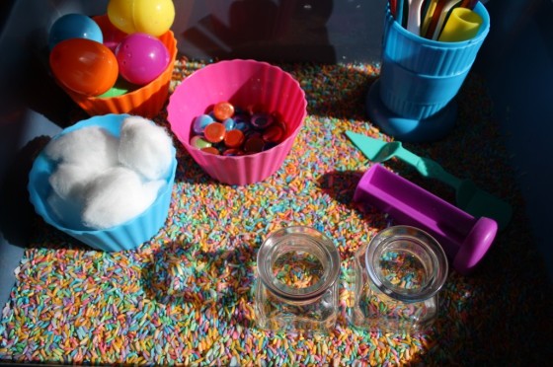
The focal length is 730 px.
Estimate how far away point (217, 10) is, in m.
0.52
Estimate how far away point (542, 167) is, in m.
0.47
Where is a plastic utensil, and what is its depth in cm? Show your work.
Location: (434, 171)
Edges: (346, 131), (510, 216)
Apparent span = sqrt((510 - 346)**2 + (216 - 131)**2) = 185 px
True span ~ 12.1 cm
Depth = focal length * true span / apparent span = 730 * 12.1 / 185 = 47.7 cm
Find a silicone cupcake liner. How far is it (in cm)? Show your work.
Location: (109, 235)
Edges: (34, 164), (160, 227)
Apparent span = sqrt((160 - 34)**2 + (227 - 164)**2) = 141 px
True span ~ 8.6 cm
Depth = focal length * true span / apparent span = 730 * 8.6 / 141 = 44.5 cm
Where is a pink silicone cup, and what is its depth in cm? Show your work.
Location: (240, 95)
Edges: (168, 112), (306, 113)
Apparent span = sqrt((306 - 168)**2 + (113 - 112)**2) = 138 px
True span ~ 9.5 cm
Depth = focal length * true span / apparent span = 730 * 9.5 / 138 = 50.3 cm
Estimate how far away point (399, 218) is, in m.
0.47
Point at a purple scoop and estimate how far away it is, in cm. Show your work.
Location: (429, 216)
Edges: (362, 177), (487, 251)
Apparent span = sqrt((487 - 362)**2 + (251 - 177)**2) = 145 px
True span ~ 9.1 cm
Depth = focal length * true span / apparent span = 730 * 9.1 / 145 = 45.8 cm
